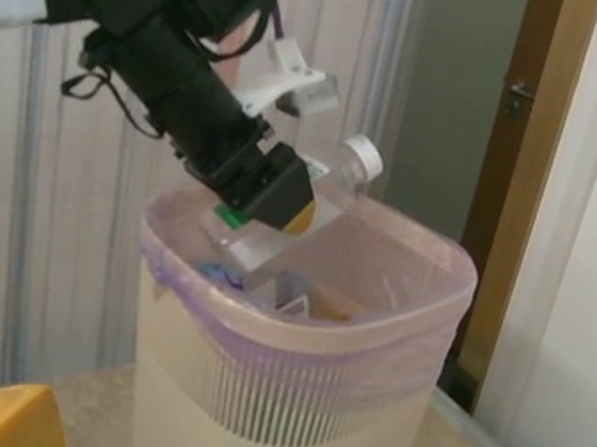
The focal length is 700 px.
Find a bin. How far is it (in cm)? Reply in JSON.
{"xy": [276, 423], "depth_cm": 48.2}
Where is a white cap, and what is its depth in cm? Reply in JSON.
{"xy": [363, 148], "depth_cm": 59.2}
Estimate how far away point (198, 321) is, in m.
0.483
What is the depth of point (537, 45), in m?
2.200
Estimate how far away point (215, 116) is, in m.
0.492
